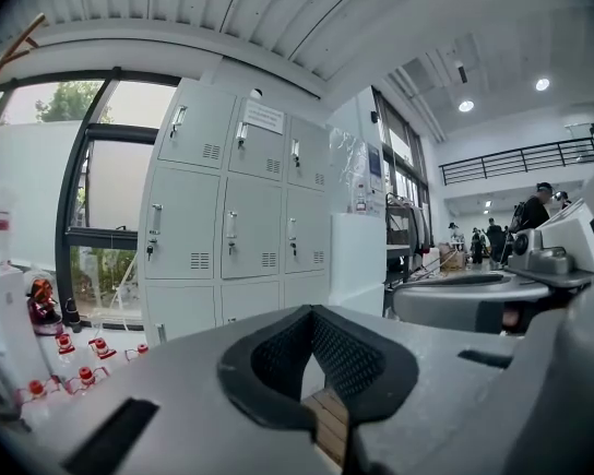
When the surface at x=186, y=143 and the surface at x=334, y=138 are compared by camera distance, the farther is the surface at x=334, y=138.
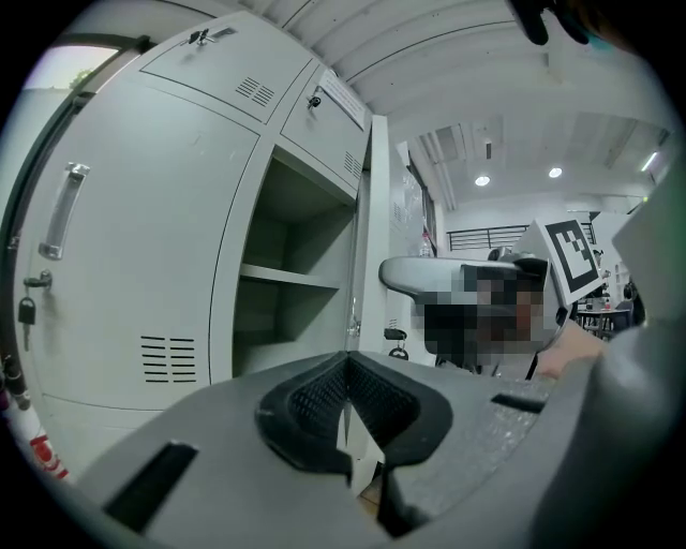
When the surface at x=258, y=241 and the surface at x=223, y=280 are compared by camera distance, the farther is the surface at x=258, y=241.
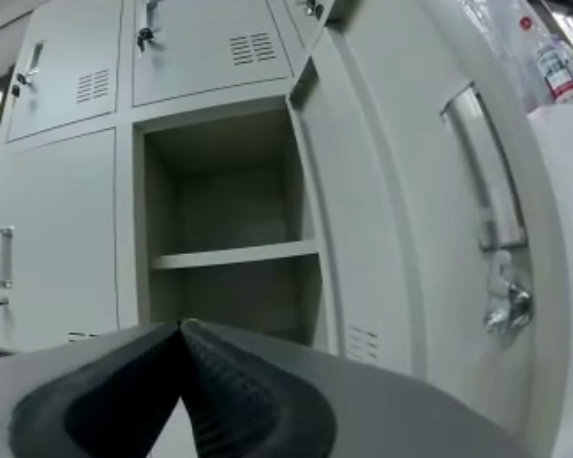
When the surface at x=81, y=346 and the surface at x=397, y=205 are compared by camera distance, the farther is the surface at x=397, y=205.
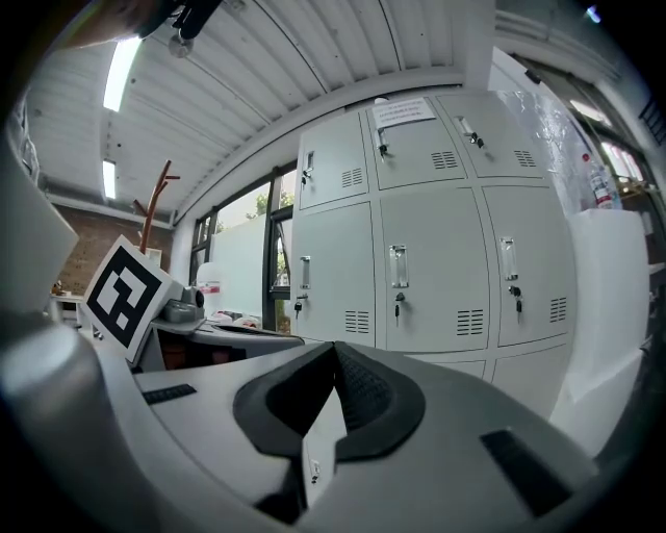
When the surface at x=276, y=209 and the surface at x=344, y=176 are compared by camera distance, the farther is the surface at x=276, y=209.
